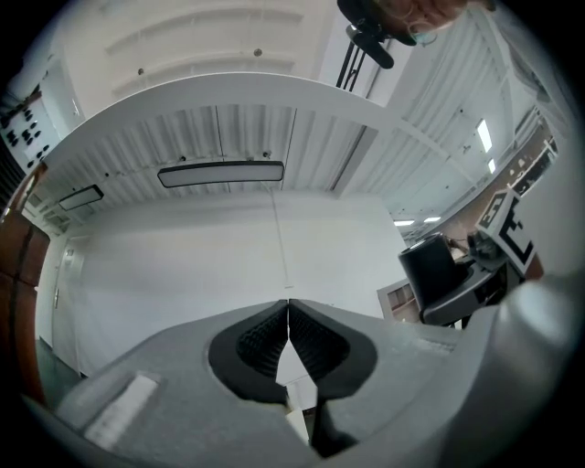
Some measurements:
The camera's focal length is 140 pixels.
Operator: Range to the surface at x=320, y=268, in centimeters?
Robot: Roughly 147.1 cm
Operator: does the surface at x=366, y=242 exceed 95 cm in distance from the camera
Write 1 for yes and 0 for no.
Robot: 1
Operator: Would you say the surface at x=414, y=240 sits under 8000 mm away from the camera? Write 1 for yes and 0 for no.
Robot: 1
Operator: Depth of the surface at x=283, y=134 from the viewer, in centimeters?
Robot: Roughly 127.9 cm
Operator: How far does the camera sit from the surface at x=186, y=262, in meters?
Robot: Roughly 1.236 m
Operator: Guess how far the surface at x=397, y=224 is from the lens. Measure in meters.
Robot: Roughly 2.807 m
